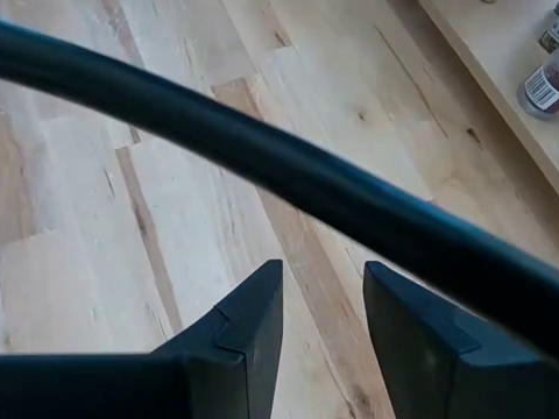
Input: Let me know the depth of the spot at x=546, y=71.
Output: I'd estimate 10.6 in.
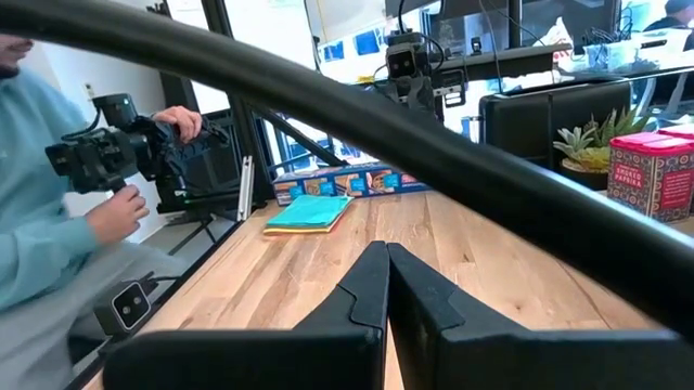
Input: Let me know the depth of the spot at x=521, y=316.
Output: I'd estimate 13.1 in.
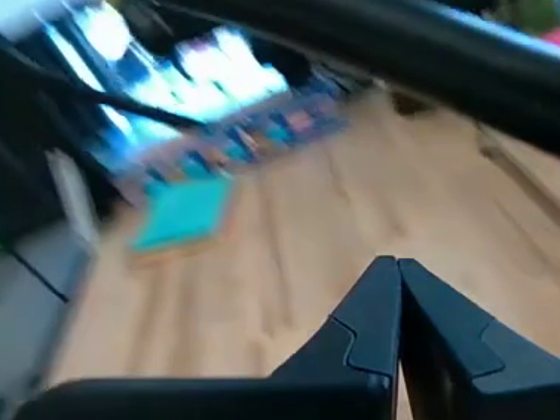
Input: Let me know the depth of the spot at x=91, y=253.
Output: I'd estimate 27.5 in.
